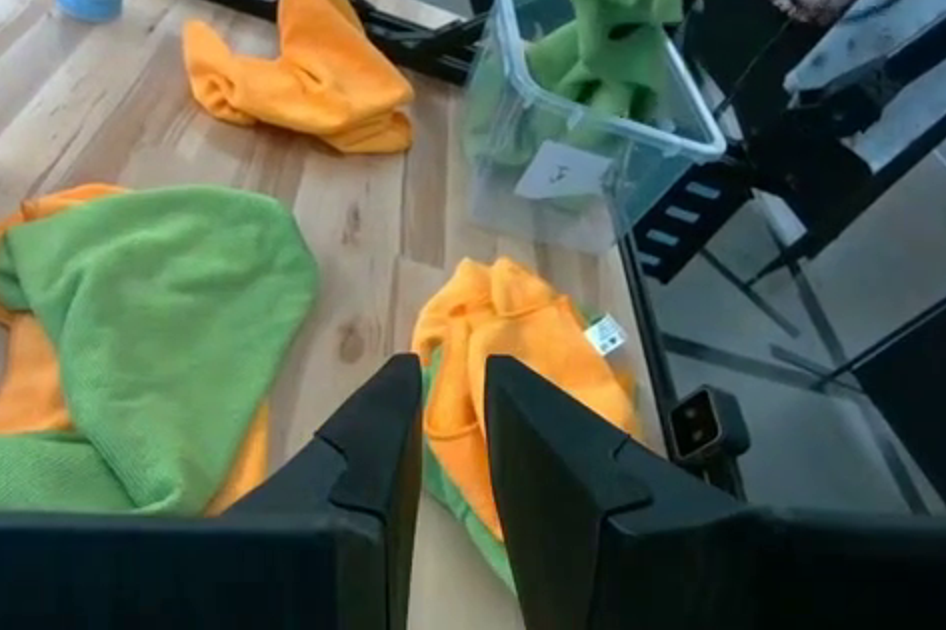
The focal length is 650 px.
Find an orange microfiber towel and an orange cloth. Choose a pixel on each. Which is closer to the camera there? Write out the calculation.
Orange microfiber towel: pixel (327, 91), depth ≈ 58.2 cm
Orange cloth: pixel (29, 411), depth ≈ 34.5 cm
Compare the depths: 34.5 < 58.2
Closer to the camera: orange cloth
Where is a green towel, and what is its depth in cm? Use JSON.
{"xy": [163, 277], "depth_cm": 39.9}
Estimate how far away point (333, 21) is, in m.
0.609
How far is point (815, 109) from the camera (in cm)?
75.0
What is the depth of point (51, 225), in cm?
39.5
